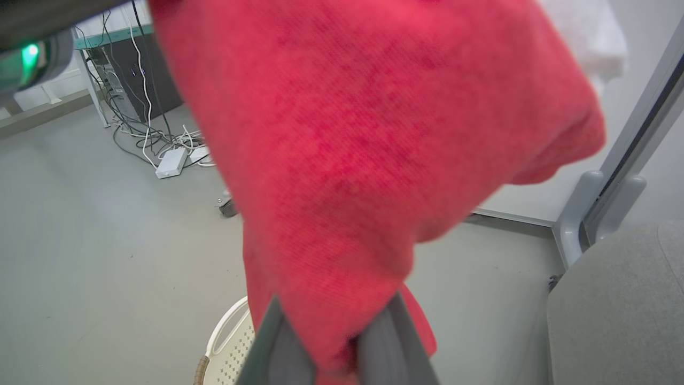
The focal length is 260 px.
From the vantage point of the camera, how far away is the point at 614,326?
276mm

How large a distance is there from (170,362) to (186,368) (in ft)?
0.14

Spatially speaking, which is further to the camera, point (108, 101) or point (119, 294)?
point (108, 101)

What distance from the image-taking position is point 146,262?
2.464ft

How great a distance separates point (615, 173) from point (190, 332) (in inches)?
39.48

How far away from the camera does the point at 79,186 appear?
1.10m

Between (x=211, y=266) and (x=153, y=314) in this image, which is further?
(x=211, y=266)

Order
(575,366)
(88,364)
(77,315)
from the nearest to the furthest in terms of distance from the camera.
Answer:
(575,366) → (88,364) → (77,315)

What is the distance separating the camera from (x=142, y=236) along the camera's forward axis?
837 millimetres

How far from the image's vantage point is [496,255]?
67.6cm

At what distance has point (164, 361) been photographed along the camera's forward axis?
0.53 meters

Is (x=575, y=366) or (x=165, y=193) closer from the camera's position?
(x=575, y=366)

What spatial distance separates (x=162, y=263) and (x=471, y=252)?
0.87 meters

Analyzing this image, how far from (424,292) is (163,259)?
0.73 metres

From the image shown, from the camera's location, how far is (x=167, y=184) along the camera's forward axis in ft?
3.50

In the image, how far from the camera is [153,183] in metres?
1.07

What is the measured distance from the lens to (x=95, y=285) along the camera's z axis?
2.291ft

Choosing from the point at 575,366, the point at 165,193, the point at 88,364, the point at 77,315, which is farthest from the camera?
the point at 165,193

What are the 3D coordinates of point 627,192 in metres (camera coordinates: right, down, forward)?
(0.626, 0.004, 0.533)

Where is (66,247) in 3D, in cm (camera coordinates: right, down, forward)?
(-90.1, 18.6, 82.1)

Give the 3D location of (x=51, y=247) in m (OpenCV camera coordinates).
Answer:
(-0.965, 0.190, 0.824)

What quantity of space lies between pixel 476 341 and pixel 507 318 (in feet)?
0.31

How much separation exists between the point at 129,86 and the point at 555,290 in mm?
1997
